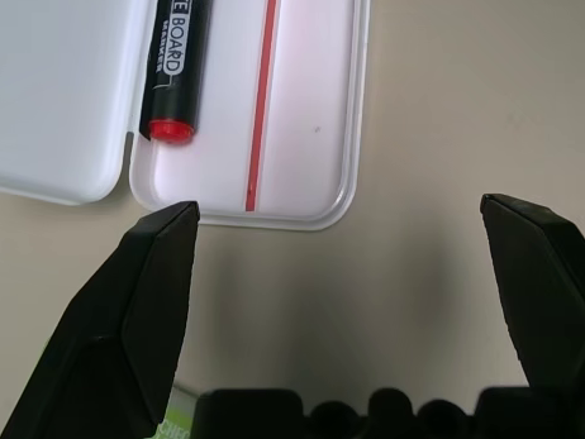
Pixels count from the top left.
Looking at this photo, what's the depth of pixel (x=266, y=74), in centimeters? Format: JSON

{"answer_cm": 19.9}

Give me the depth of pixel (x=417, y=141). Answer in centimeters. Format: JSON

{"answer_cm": 18.6}

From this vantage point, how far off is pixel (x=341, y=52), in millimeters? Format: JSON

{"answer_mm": 195}

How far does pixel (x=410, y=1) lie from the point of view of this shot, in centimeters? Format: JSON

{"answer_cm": 19.7}

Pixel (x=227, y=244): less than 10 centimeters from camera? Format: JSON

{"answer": false}

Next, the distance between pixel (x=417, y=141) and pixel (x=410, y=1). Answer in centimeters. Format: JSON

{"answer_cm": 5.9}

